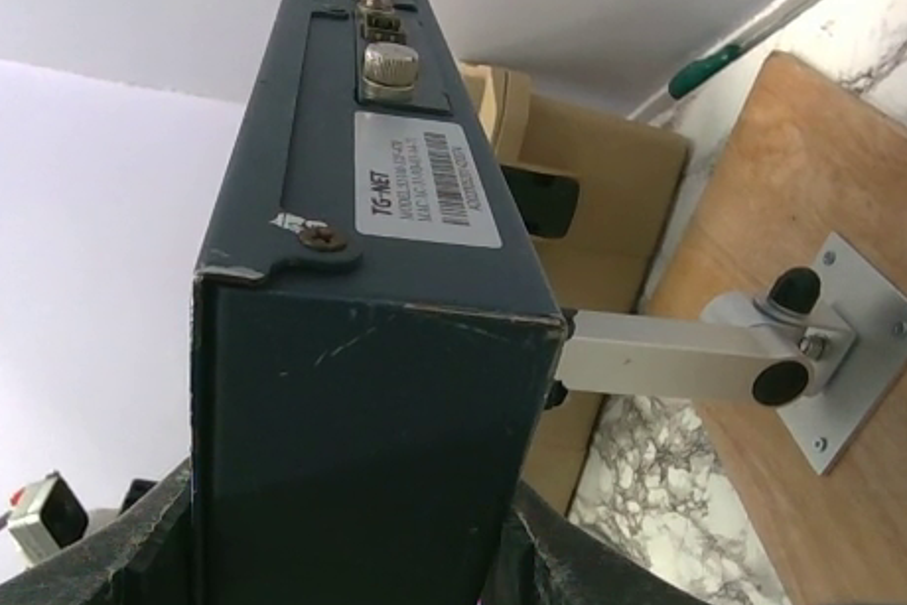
Question: Please report the left/right offset of the metal bracket at (892, 328) from the gripper.
a) right by 257 mm
b) left by 257 mm
Answer: a) right by 257 mm

